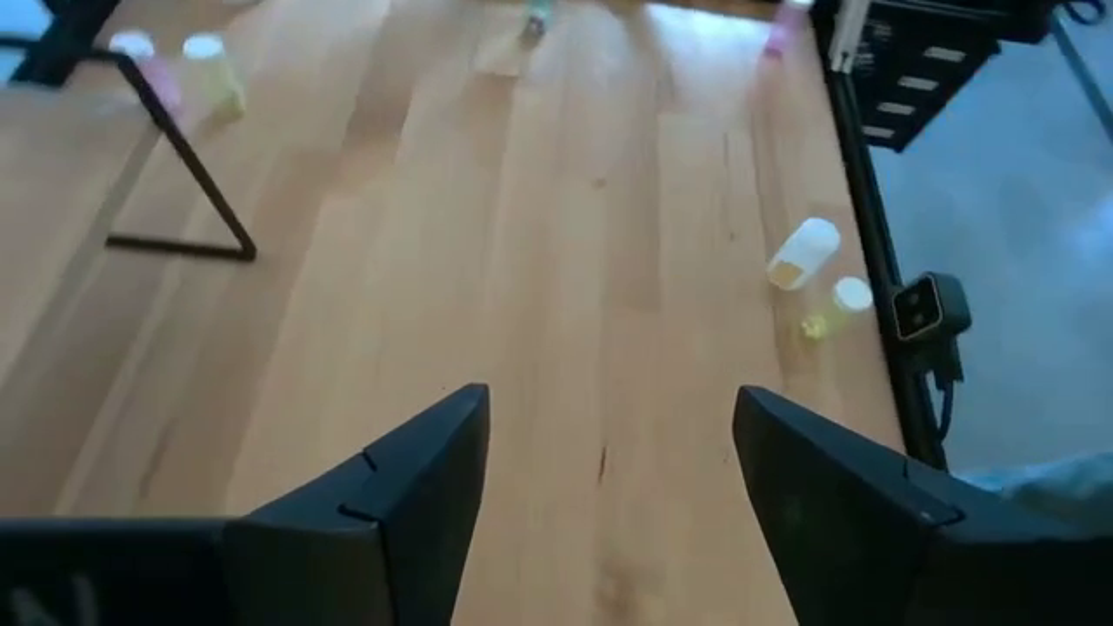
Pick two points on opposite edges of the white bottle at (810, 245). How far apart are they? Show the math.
Real size ≈ 6.5 cm
Edge pixels: (776, 285), (830, 224)
Size in the image = sqrt((830 - 776)^2 + (285 - 224)^2) = 81 px
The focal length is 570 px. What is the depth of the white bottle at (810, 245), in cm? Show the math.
Distance from the camera = focal length * real size / size in the image = 570 * 6.5 / 81 = 45.7 cm
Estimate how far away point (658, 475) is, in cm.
39.1
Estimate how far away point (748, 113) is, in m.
0.569
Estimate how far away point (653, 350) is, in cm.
43.5
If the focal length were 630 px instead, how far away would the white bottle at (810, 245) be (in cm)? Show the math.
Distance from the camera = focal length * real size / size in the image = 630 * 6.5 / 81 = 50.6 cm
